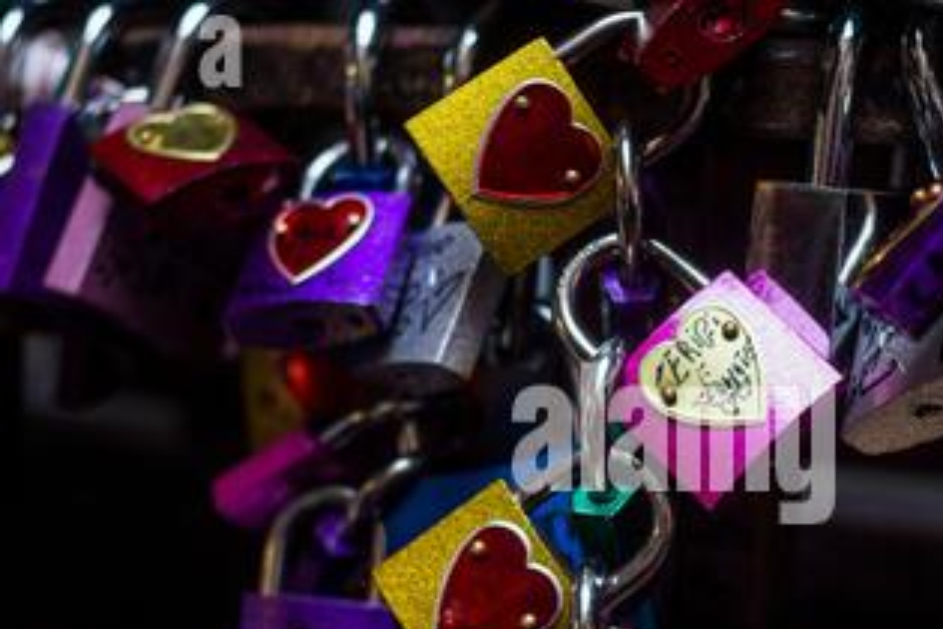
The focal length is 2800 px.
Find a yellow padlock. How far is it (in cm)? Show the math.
Location: (522, 154)
Endpoints: (519, 271), (525, 46)
Span in pixels = √((525 − 519)² + (271 − 46)²) = 225 px
Actual span ≈ 5.0 cm
Distance = focal length × actual span / span in pixels = 2800 × 5.0 / 225 = 62.2 cm
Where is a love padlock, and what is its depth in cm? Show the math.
Location: (713, 369)
Endpoints: (600, 241), (773, 441)
Span in pixels = √((773 − 600)² + (441 − 241)²) = 264 px
Actual span ≈ 5.6 cm
Distance = focal length × actual span / span in pixels = 2800 × 5.6 / 264 = 59.4 cm
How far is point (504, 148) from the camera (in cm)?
62.2
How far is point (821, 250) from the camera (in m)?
0.601
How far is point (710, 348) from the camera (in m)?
0.589
